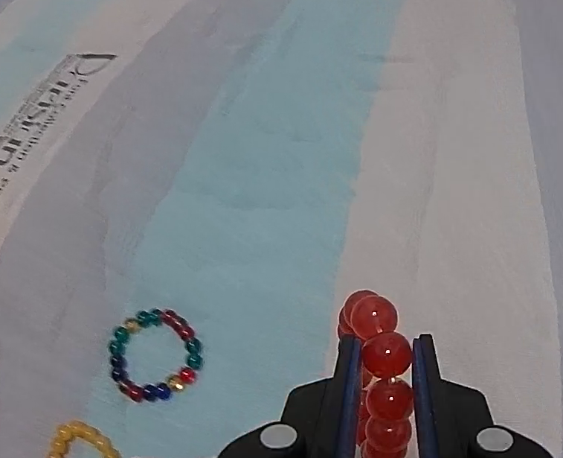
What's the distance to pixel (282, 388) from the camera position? ~25.6 cm.
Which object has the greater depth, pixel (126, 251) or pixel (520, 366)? Pixel (126, 251).
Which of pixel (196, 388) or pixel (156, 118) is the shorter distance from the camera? Pixel (196, 388).
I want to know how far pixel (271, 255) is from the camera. ~31.4 cm.
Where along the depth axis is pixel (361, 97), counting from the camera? ~41.1 cm.
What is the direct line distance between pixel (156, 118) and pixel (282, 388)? ~28.9 cm.
